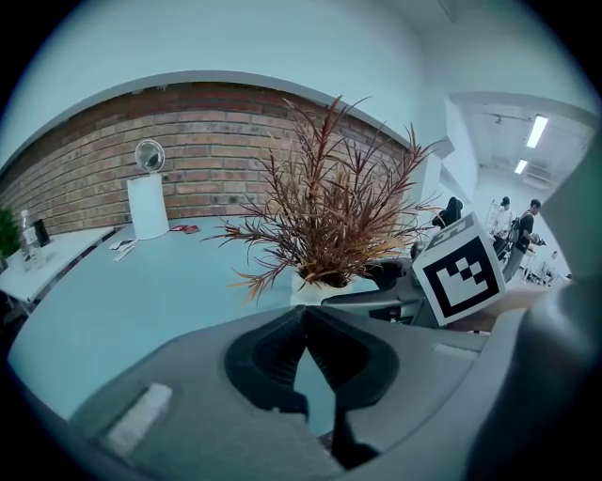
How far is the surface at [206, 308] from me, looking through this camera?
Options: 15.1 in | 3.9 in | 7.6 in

7.6 in

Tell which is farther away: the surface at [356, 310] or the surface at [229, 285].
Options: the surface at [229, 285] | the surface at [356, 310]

the surface at [229, 285]

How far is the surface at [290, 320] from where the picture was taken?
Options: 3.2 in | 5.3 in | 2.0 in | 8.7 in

3.2 in

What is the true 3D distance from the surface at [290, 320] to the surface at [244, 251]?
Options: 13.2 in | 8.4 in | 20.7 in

13.2 in

